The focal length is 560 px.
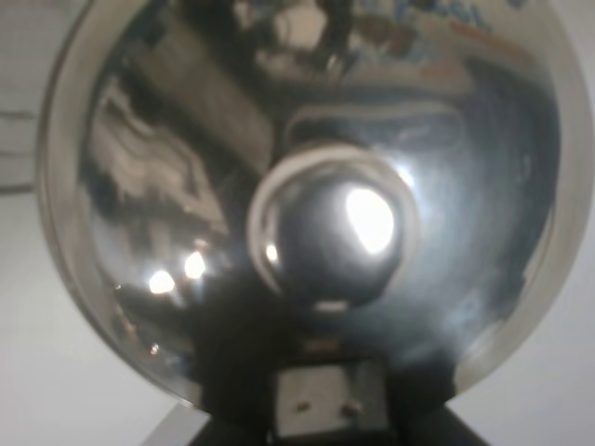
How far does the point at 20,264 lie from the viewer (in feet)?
0.873

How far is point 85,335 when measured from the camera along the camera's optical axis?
354 mm

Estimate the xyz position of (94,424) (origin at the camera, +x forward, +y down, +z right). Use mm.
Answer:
(458, 159, -165)

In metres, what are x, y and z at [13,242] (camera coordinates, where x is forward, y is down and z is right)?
(0.253, 0.008, -0.127)

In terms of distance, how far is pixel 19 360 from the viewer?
32.7 centimetres

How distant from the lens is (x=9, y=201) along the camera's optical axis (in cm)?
23.4

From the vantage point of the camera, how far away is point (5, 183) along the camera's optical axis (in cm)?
22.5

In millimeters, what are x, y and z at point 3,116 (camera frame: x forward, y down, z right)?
(205, -39, -106)

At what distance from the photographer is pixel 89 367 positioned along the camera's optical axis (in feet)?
1.270

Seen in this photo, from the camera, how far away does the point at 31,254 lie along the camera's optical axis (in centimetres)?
26.6

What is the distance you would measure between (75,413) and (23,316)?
0.520ft

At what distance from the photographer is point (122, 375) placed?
42.9cm

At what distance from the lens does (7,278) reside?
0.267 metres
